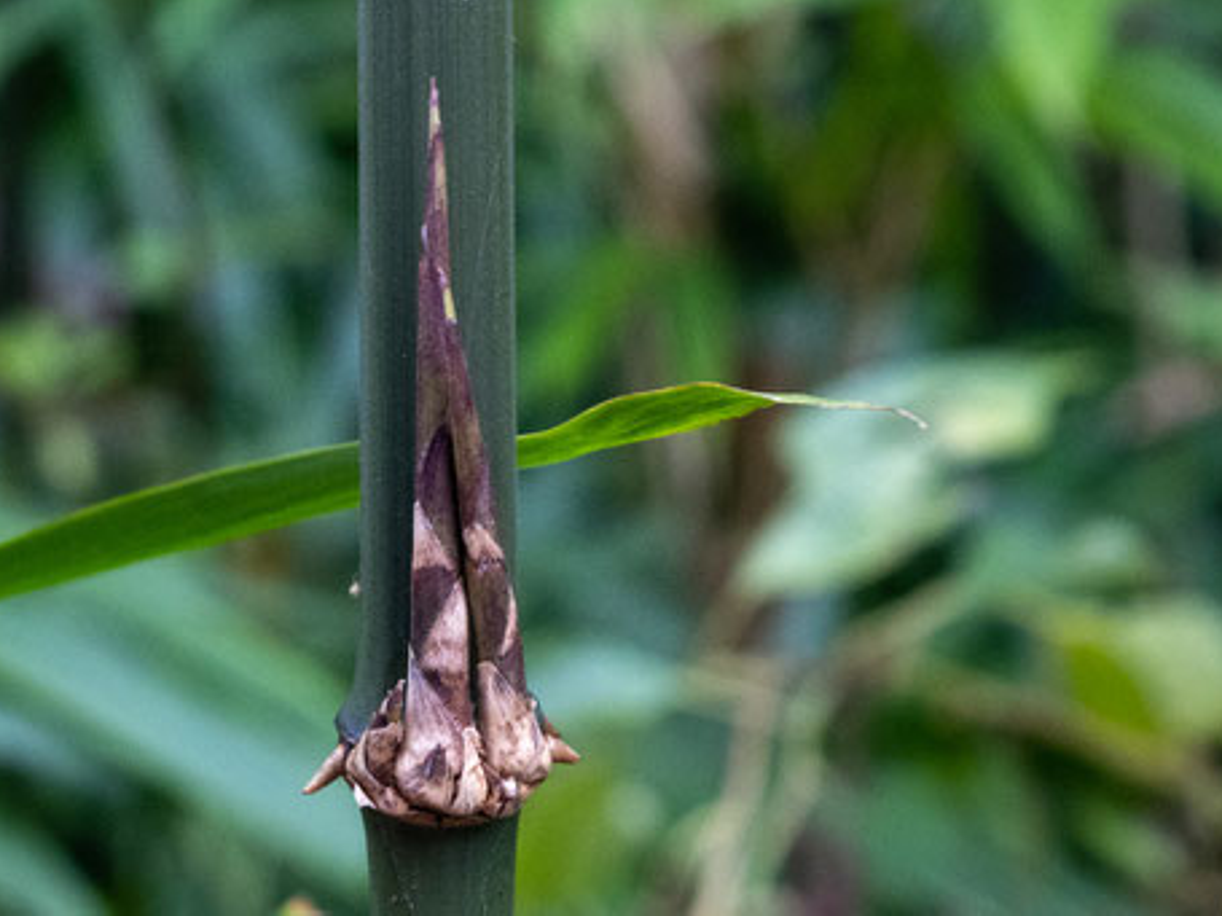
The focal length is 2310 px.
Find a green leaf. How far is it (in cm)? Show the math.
Location: (901, 466)
Edge pixels: (742, 584), (1067, 355)
Apparent size = √((1067 − 742)² + (584 − 355)²) = 398 px
Physical size ≈ 7.9 cm
Distance from the camera = focal length × physical size ÷ apparent size = 2310 × 7.9 ÷ 398 = 45.9 cm
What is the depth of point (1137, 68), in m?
0.557
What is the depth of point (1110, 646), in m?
0.445
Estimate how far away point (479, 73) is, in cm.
20.8
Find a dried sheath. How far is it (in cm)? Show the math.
Location: (452, 597)
Edge pixels: (431, 81), (452, 823)
Apparent size = √((452 − 431)² + (823 − 81)²) = 742 px
Physical size ≈ 6.7 cm
Distance from the camera = focal length × physical size ÷ apparent size = 2310 × 6.7 ÷ 742 = 20.9 cm
